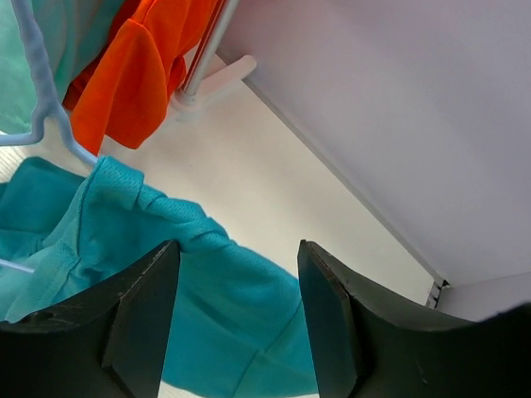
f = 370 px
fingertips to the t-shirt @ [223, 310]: 45 mm
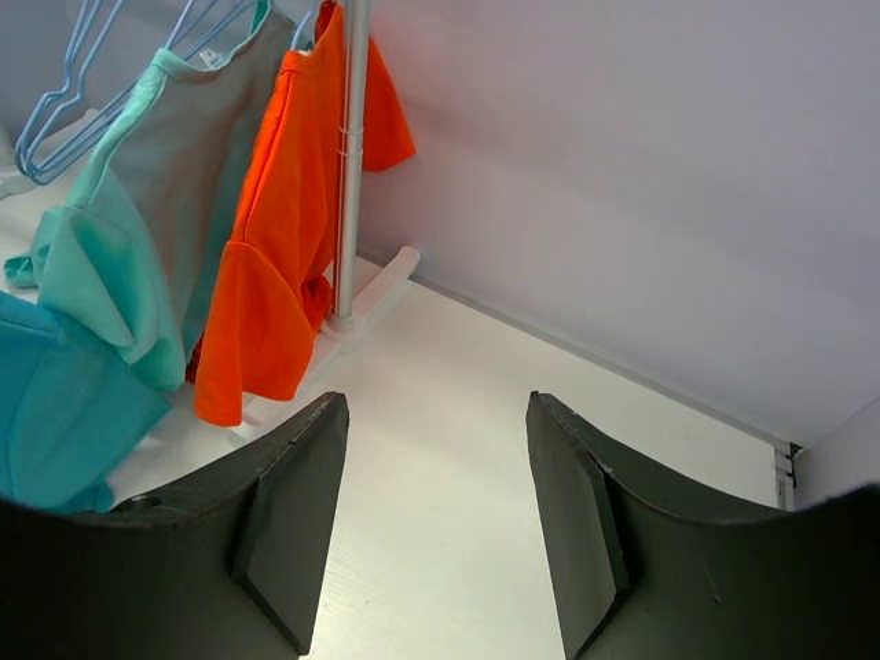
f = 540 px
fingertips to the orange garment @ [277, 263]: 282 mm
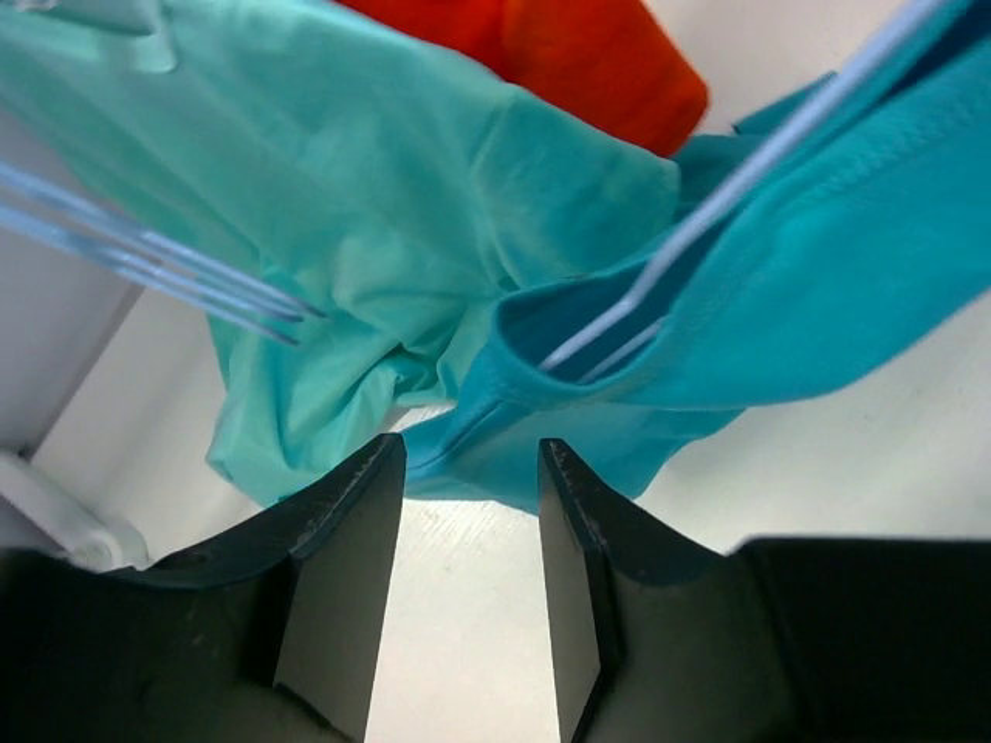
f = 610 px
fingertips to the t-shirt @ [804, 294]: 103 mm
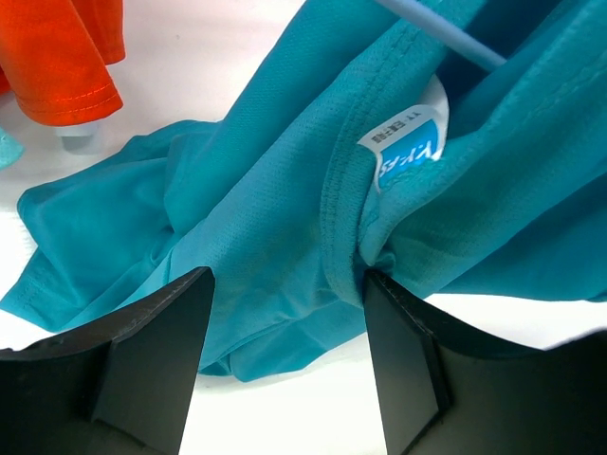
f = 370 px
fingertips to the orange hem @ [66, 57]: 134 mm
